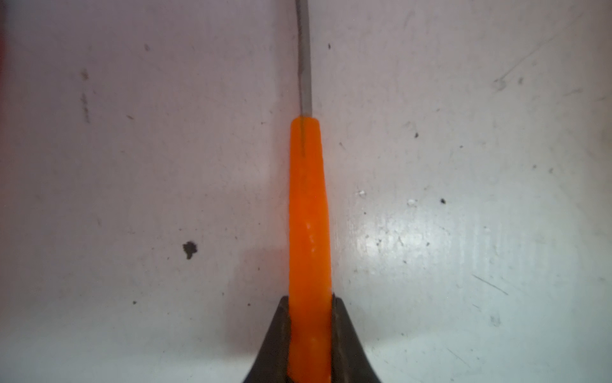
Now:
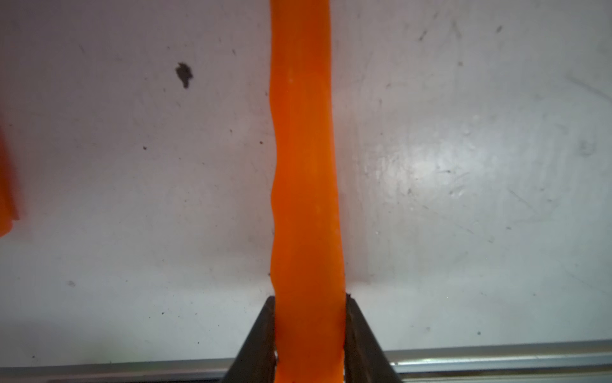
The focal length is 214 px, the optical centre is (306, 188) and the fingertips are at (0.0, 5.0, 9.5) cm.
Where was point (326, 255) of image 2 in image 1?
out of view
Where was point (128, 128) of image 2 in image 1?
[123, 285]
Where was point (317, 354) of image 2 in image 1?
out of view
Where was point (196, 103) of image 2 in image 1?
[195, 271]
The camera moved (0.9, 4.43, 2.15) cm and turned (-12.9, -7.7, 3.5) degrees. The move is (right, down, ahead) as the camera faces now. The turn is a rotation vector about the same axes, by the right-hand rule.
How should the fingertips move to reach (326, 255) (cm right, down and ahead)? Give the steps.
Match in image 1: out of view, so can't triangulate
Depth by eye ≈ 7.6 cm
Right of the camera ≈ 0.7 cm
Down from the camera ≈ 2.2 cm
Offset = (right, down, depth) − fingertips = (0.7, 2.2, 7.6) − (0.0, 5.0, 9.5) = (0.7, -2.8, -1.9) cm
If I closed now, would that point be between the fingertips? no
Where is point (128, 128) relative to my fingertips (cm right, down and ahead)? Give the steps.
Match in image 1: (123, 285)
Lens distortion: small, but non-square pixels can throw off triangulation
Depth by eye ≈ 8.9 cm
Right of the camera ≈ -7.4 cm
Down from the camera ≈ -2.3 cm
Offset = (right, down, depth) − fingertips = (-7.4, -2.3, 8.9) − (0.0, 5.0, 9.5) = (-7.4, -7.3, -0.6) cm
If I closed now, would that point be between the fingertips? no
